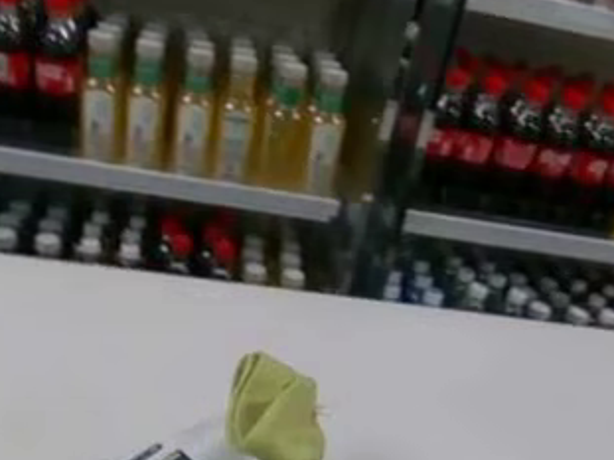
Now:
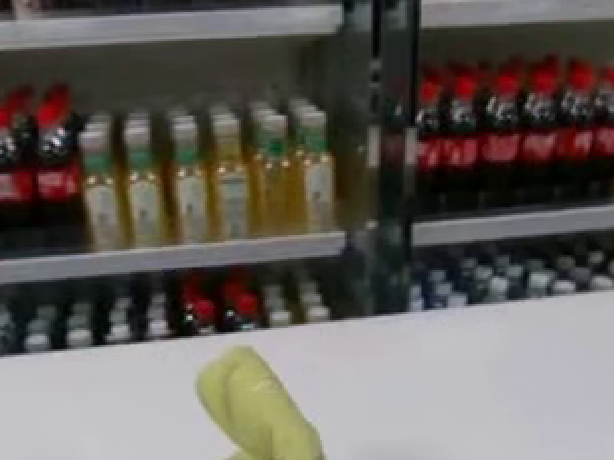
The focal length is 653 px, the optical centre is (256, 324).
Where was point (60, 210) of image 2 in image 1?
[53, 106]
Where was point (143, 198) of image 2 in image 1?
[141, 115]
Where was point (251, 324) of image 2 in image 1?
[225, 271]
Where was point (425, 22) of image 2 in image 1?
[472, 5]
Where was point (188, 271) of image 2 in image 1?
[173, 202]
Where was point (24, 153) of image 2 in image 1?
[28, 36]
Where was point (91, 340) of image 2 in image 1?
[60, 248]
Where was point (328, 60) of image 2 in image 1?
[365, 19]
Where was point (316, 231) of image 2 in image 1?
[311, 193]
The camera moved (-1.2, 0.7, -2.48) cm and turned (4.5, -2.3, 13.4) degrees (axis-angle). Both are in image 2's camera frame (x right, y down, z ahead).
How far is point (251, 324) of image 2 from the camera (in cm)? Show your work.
In image 1: (225, 271)
Lens distortion: small
With the camera's turn undone = (225, 271) rotated by (-4.5, 2.3, -13.4) degrees = (246, 328)
Parallax in x = 246 - 251 = -5 px, too small to triangulate
Depth ~ 116.0 cm
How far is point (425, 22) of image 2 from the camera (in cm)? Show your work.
In image 1: (472, 5)
Lens distortion: small
With the camera's turn undone = (472, 5) rotated by (-4.5, 2.3, -13.4) degrees = (420, 20)
Parallax in x = 420 - 425 = -5 px, too small to triangulate
Depth ~ 100.9 cm
